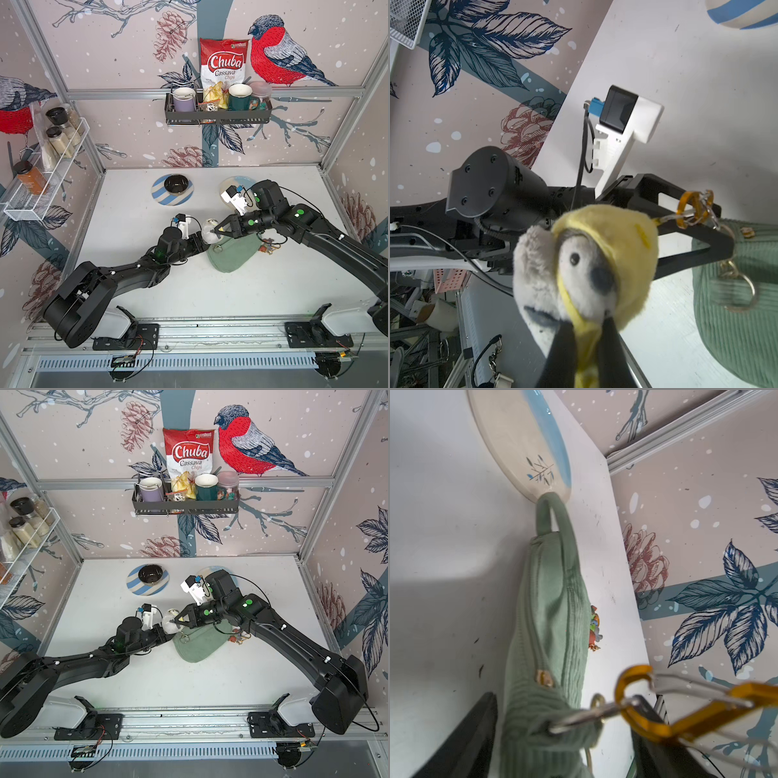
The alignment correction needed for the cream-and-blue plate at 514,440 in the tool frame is 6.7 cm to the left and 11.1 cm up.
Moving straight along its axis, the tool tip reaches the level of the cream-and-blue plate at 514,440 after 27.1 cm.
